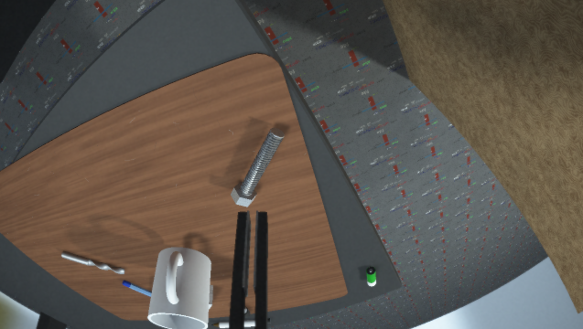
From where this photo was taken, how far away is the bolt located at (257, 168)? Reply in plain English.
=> Somewhere near 22.2 centimetres.
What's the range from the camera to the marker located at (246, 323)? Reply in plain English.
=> It's roughly 50.2 centimetres from the lens.
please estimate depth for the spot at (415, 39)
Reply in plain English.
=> About 64.2 centimetres.
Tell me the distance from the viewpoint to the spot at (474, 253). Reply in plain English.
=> That's 200.5 centimetres.
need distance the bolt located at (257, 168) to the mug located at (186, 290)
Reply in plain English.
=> ~16.9 centimetres
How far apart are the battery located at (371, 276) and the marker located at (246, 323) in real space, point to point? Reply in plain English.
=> Approximately 27.8 centimetres.
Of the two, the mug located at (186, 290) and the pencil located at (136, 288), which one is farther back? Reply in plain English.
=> It would be the pencil.
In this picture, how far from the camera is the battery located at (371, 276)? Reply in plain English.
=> Somewhere near 39.4 centimetres.
